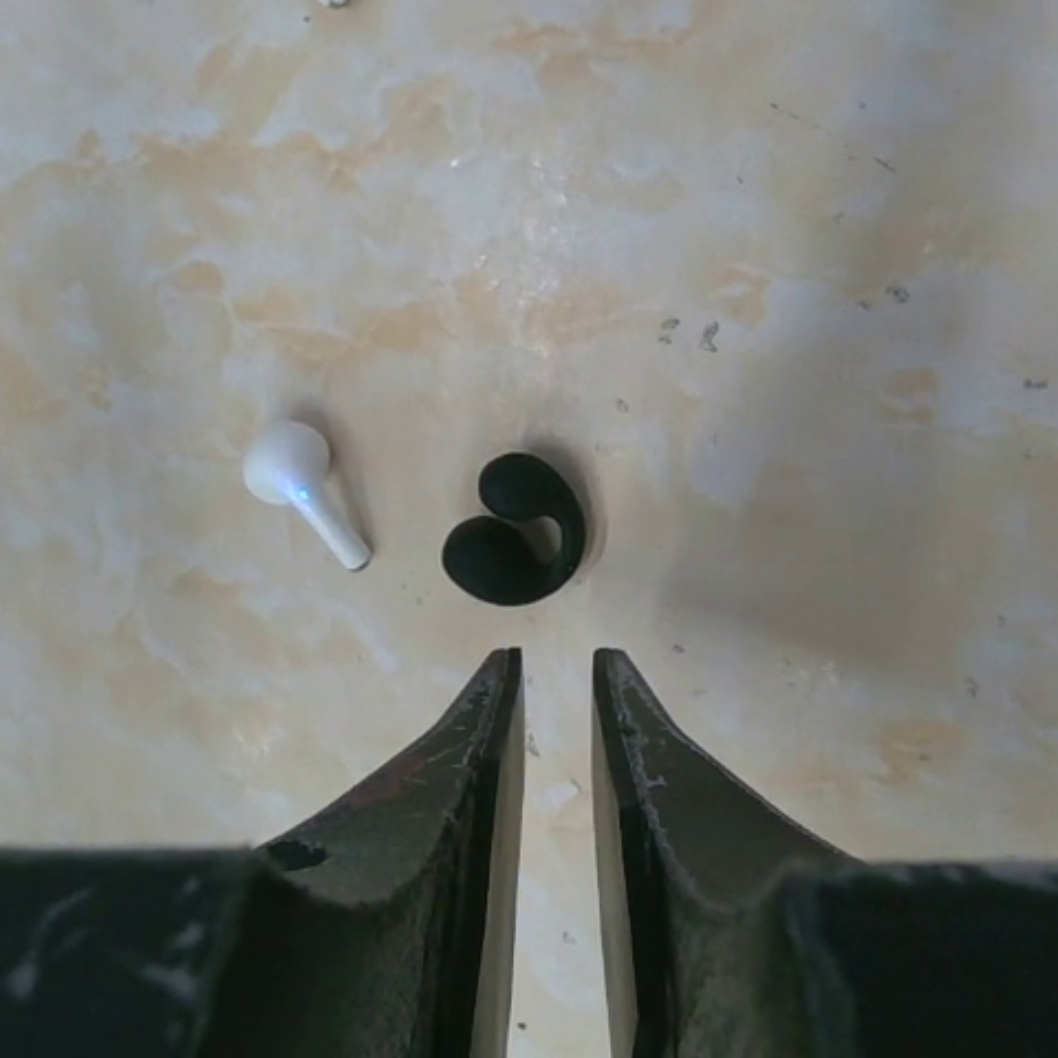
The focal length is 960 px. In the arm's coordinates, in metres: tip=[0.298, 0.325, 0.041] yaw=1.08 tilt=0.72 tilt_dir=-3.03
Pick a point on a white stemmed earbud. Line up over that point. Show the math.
White stemmed earbud: pixel (289, 457)
Going straight down, the gripper lands at: (623, 614)
Gap right in the picture ≈ -0.063 m
Gap up in the picture ≈ 0.024 m
Picture right, in the arm's axes = (cos(yaw), sin(yaw)) = (cos(1.08), sin(1.08)) = (0.471, 0.882)
Picture up, in the arm's axes = (-sin(yaw), cos(yaw)) = (-0.882, 0.471)
Move = gap right × picture right + gap up × picture up = -0.063 × (0.471, 0.882) + 0.024 × (-0.882, 0.471) = (-0.051, -0.044) m
Goal = tip + move = (0.298, 0.325) + (-0.051, -0.044) = (0.247, 0.281) m
Length of the move = √((-0.051)² + (-0.044)²) = 0.067 m
Lined up to begin with (within 0.02 m)? 0.067 ≥ 0.02, so no
